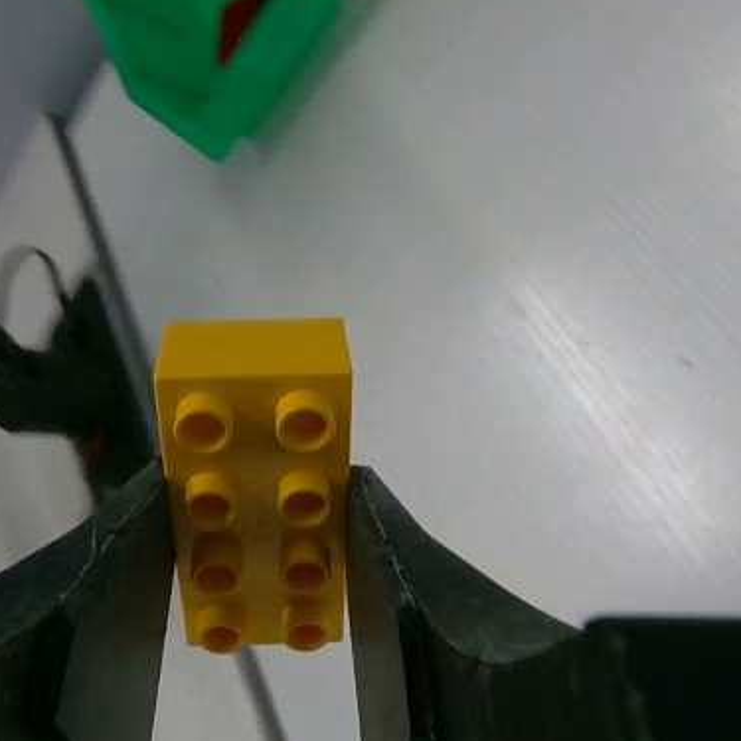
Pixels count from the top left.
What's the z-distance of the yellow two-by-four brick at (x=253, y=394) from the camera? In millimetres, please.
roughly 122 mm
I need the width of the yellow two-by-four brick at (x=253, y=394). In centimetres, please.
roughly 3.0 cm
